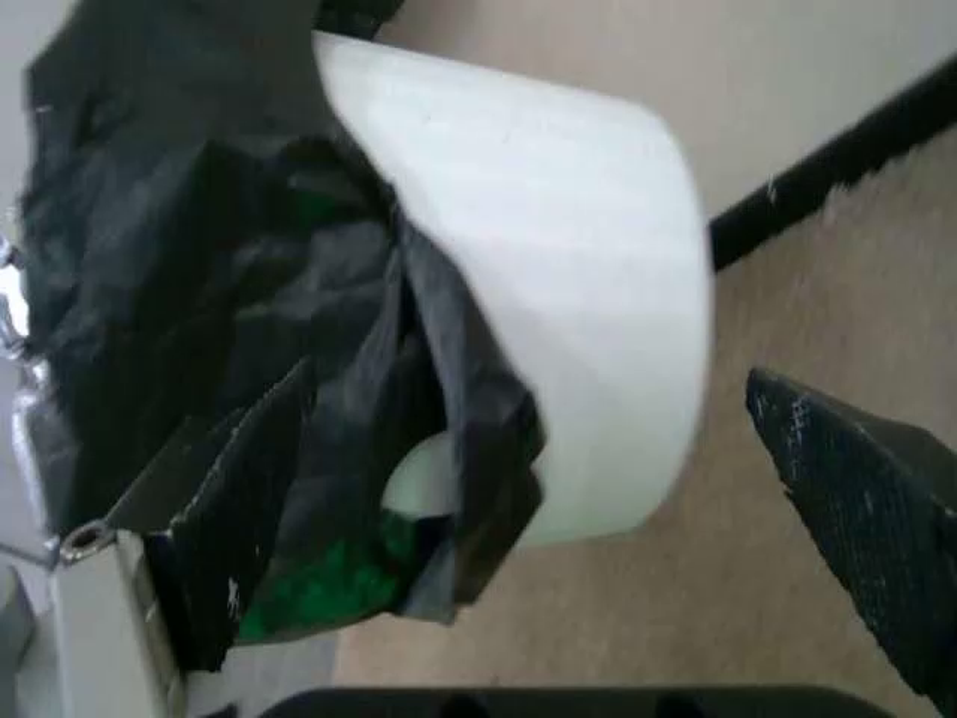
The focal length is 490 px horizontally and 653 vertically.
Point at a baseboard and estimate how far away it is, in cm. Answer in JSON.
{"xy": [921, 111], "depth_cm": 43.3}
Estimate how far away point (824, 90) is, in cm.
43.6
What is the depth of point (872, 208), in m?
0.463
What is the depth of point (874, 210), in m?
0.462
